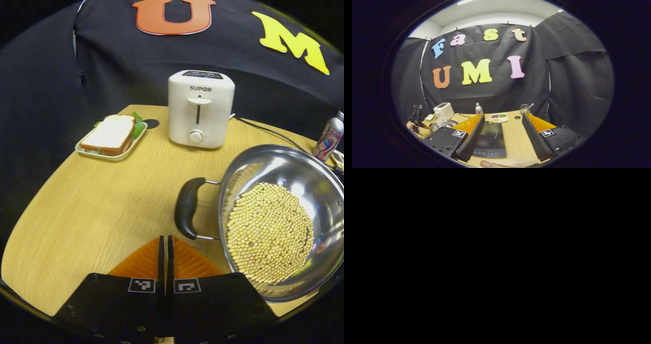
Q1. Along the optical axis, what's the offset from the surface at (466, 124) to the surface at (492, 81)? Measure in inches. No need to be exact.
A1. 29

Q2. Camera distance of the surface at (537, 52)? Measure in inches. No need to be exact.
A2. 32

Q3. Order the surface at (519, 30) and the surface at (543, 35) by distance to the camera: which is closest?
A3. surface at (543, 35)

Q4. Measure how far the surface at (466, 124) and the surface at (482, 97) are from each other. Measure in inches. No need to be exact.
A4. 30

